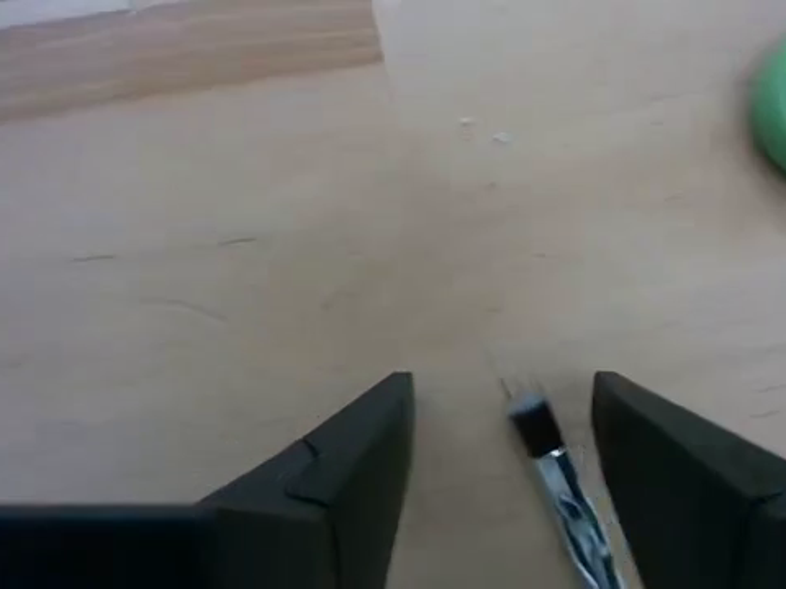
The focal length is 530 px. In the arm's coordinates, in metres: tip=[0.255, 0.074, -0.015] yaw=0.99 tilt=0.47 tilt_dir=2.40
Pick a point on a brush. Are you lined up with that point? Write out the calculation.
Brush: at (555, 475)
Where the gripper would land: (504, 390)
Gap right in the picture ≈ 0.010 m
Gap up in the picture ≈ -0.017 m
Picture right, in the arm's axes = (cos(yaw), sin(yaw)) = (cos(0.99), sin(0.99)) = (0.549, 0.836)
Picture up, in the arm's axes = (-sin(yaw), cos(yaw)) = (-0.836, 0.549)
Move = gap right × picture right + gap up × picture up = 0.010 × (0.549, 0.836) + (-0.017) × (-0.836, 0.549) = (0.020, -0.001) m
Goal = tip + move = (0.255, 0.074) + (0.020, -0.001) = (0.275, 0.073) m
Distance to move = √(0.020² + (-0.001)²) = 0.02002 m
Lined up (within 0.02 m)? 0.02002 ≥ 0.02, so no
